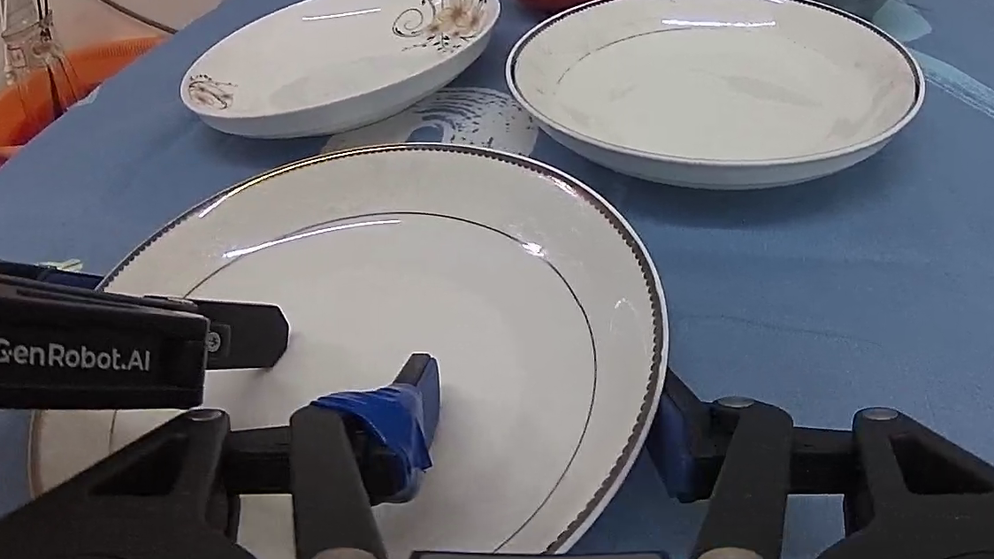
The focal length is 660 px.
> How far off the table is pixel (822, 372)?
0.0 centimeters
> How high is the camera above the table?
14.1 centimeters
